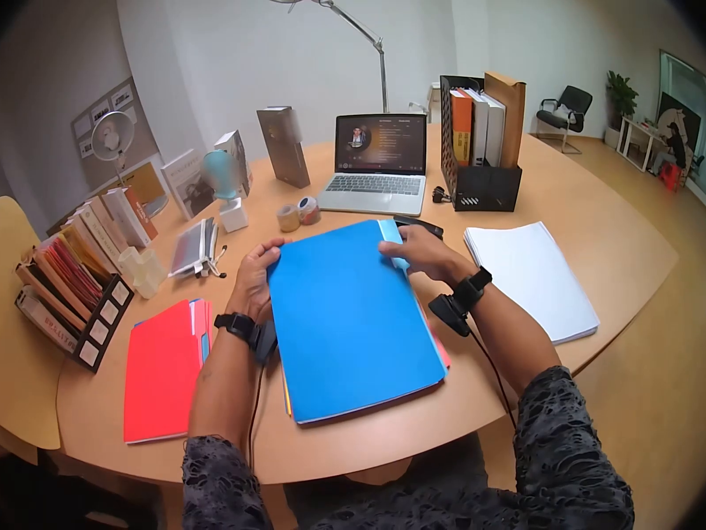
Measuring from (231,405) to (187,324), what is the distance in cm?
26.8

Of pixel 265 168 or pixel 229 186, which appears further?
pixel 265 168

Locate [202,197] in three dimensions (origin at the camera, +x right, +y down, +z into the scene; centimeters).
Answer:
(-54.1, -24.5, 85.0)

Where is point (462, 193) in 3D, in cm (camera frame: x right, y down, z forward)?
(27.6, -18.0, 62.9)

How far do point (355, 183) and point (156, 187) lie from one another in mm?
2314

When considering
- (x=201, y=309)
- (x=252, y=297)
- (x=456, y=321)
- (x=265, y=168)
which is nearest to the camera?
(x=456, y=321)

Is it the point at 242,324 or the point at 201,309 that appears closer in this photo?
the point at 242,324

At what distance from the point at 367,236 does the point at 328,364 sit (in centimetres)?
22.2

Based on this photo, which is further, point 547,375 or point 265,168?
point 265,168

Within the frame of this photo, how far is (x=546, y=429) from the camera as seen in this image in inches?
7.11

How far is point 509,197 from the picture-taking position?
2.005ft

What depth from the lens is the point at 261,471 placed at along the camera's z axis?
0.29 metres

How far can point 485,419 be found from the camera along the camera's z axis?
0.31 metres

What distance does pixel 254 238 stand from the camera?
683mm

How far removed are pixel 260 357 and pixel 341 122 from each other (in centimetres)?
77.4

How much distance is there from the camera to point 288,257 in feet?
1.52

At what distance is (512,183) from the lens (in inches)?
22.97

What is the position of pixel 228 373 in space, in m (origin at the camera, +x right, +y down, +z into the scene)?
(-0.171, 0.149, 0.324)

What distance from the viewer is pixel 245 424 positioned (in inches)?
12.40

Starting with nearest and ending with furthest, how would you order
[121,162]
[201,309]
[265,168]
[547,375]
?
1. [547,375]
2. [201,309]
3. [121,162]
4. [265,168]

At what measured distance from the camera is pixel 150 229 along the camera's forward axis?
2.551 feet

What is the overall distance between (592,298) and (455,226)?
2.262 feet

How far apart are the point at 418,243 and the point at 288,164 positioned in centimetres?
57.8
